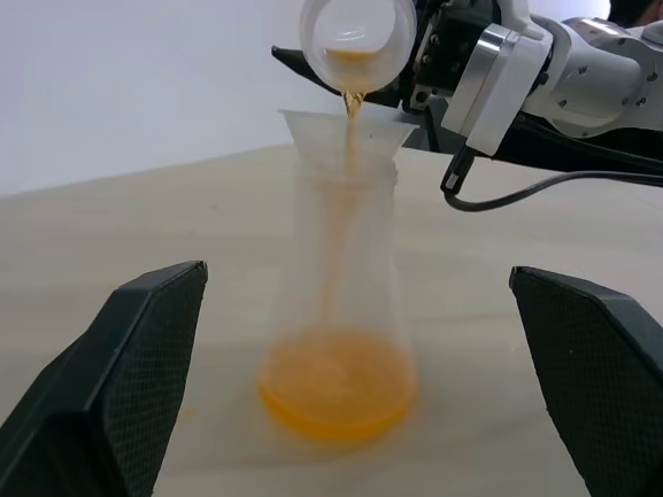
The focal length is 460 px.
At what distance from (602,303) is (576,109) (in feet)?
0.780

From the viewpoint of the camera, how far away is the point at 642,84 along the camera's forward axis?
26.3 centimetres

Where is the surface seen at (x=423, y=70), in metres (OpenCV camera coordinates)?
(0.048, -0.093, 0.236)

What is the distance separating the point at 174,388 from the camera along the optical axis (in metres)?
0.080

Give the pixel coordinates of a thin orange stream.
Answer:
[351, 103]

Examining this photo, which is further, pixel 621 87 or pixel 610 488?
pixel 621 87

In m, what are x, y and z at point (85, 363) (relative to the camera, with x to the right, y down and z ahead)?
(-0.033, 0.015, 0.060)

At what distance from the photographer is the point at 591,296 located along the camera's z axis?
75 millimetres

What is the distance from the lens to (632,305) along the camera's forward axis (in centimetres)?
7.3

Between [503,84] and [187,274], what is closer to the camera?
[187,274]

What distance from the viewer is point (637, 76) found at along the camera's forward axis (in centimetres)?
26.1

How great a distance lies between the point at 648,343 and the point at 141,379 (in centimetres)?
7.4

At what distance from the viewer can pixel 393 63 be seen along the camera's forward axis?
21.0cm

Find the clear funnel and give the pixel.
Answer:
(344, 133)

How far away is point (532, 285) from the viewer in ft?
0.310

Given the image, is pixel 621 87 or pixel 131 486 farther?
pixel 621 87

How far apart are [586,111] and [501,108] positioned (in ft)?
0.300

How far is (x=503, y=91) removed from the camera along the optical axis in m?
0.210

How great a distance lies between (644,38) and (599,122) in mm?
51
